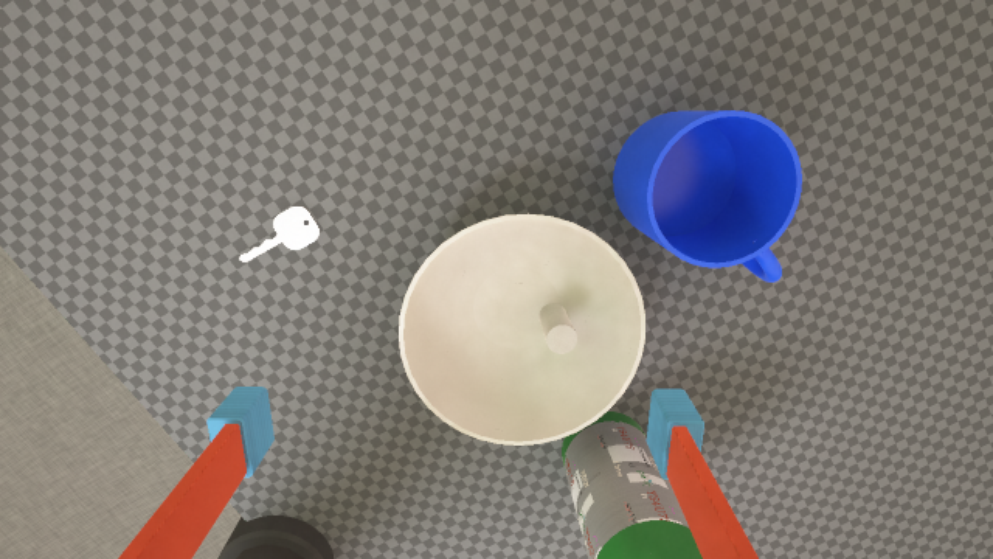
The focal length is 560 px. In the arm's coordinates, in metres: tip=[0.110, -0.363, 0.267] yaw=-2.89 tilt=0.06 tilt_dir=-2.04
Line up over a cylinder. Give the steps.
Cylinder: pixel (557, 328)
Going straight down, the gripper lands at: (466, 245)
Gap right in the image ≈ 0.059 m
Gap up in the image ≈ -0.049 m
Image right, in the arm's axes = (cos(yaw), sin(yaw)) = (cos(-2.89), sin(-2.89)) = (-0.969, -0.249)
Image up, in the arm's axes = (-sin(yaw), cos(yaw)) = (0.249, -0.969)
Move = gap right * image right + gap up * image up = 0.059 * (-0.969, -0.249) + (-0.049) * (0.249, -0.969) = (-0.069, 0.033) m
New position = tip + move = (0.110, -0.363) + (-0.069, 0.033) = (0.041, -0.330) m
Length of the move = sqrt((-0.069)^2 + 0.033^2) = 0.076 m
Lined up already (within 0.02 m)? 0.076 >= 0.02, so no
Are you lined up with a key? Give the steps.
Key: pixel (289, 232)
Going straight down, the gripper lands at: (466, 245)
Gap right in the image ≈ -0.122 m
Gap up in the image ≈ 0.004 m
Image right, in the arm's axes = (cos(yaw), sin(yaw)) = (cos(-2.89), sin(-2.89)) = (-0.969, -0.249)
Image up, in the arm's axes = (-sin(yaw), cos(yaw)) = (0.249, -0.969)
Move = gap right * image right + gap up * image up = -0.122 * (-0.969, -0.249) + 0.004 * (0.249, -0.969) = (0.119, 0.027) m
New position = tip + move = (0.110, -0.363) + (0.119, 0.027) = (0.229, -0.336) m
Length of the move = sqrt(0.119^2 + 0.027^2) = 0.122 m
Lined up (within 0.02 m)? 0.122 >= 0.02, so no
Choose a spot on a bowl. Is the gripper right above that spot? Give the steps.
Bowl: pixel (498, 336)
Going straight down, the gripper lands at: (466, 245)
Gap right in the image ≈ 0.023 m
Gap up in the image ≈ -0.073 m
Image right, in the arm's axes = (cos(yaw), sin(yaw)) = (cos(-2.89), sin(-2.89)) = (-0.969, -0.249)
Image up, in the arm's axes = (-sin(yaw), cos(yaw)) = (0.249, -0.969)
Move = gap right * image right + gap up * image up = 0.023 * (-0.969, -0.249) + (-0.073) * (0.249, -0.969) = (-0.040, 0.065) m
New position = tip + move = (0.110, -0.363) + (-0.040, 0.065) = (0.070, -0.298) m
Length of the move = sqrt((-0.040)^2 + 0.065^2) = 0.076 m
Lined up (within 0.02 m)? 0.076 >= 0.02, so no
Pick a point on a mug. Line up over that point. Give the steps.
Mug: pixel (711, 187)
Going straight down, the gripper lands at: (466, 245)
Gap right in the image ≈ 0.168 m
Gap up in the image ≈ 0.036 m
Image right, in the arm's axes = (cos(yaw), sin(yaw)) = (cos(-2.89), sin(-2.89)) = (-0.969, -0.249)
Image up, in the arm's axes = (-sin(yaw), cos(yaw)) = (0.249, -0.969)
Move = gap right * image right + gap up * image up = 0.168 * (-0.969, -0.249) + 0.036 * (0.249, -0.969) = (-0.154, -0.077) m
New position = tip + move = (0.110, -0.363) + (-0.154, -0.077) = (-0.044, -0.440) m
Length of the move = sqrt((-0.154)^2 + (-0.077)^2) = 0.172 m
Lined up already (within 0.02 m)? 0.172 >= 0.02, so no
